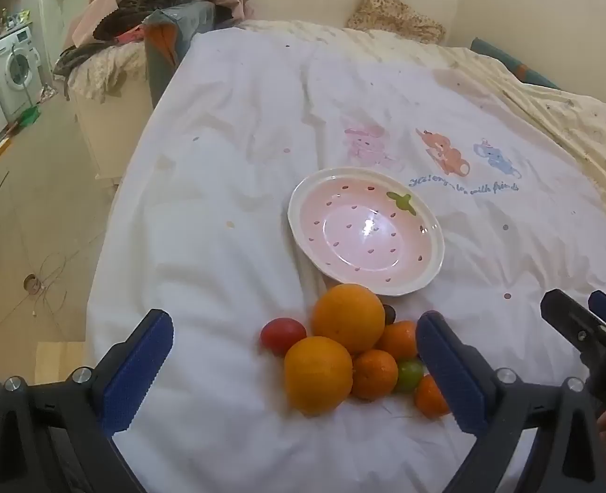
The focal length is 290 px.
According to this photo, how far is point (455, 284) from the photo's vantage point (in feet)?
1.040

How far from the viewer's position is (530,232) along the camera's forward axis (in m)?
0.371

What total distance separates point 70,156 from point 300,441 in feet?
5.358

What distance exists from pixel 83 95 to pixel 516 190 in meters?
1.072

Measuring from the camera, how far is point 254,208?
33.2cm

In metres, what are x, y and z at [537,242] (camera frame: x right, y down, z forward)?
(0.385, 0.001, 0.360)

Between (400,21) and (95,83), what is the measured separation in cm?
161.9

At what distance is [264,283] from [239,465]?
6.56 inches

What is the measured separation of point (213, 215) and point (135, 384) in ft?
0.813

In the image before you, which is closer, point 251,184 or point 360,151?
point 251,184

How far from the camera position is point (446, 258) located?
1.122 ft

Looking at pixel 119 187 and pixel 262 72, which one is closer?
pixel 119 187

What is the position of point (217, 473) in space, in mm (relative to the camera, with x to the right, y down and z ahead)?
(-61, 170, 160)

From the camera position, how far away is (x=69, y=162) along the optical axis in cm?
107.8

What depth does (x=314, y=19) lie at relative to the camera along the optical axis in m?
1.298

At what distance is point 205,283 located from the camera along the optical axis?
256mm

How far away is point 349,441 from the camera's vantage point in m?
0.192

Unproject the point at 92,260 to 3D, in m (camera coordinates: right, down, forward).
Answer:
(-0.715, 0.059, 0.798)

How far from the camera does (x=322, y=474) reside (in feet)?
0.559

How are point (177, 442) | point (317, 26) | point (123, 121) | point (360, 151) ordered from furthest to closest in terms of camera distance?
point (317, 26)
point (123, 121)
point (360, 151)
point (177, 442)

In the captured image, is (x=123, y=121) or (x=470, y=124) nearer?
(x=470, y=124)

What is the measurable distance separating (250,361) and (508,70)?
1.504 m

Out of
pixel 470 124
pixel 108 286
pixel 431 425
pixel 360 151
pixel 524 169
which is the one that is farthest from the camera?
pixel 470 124
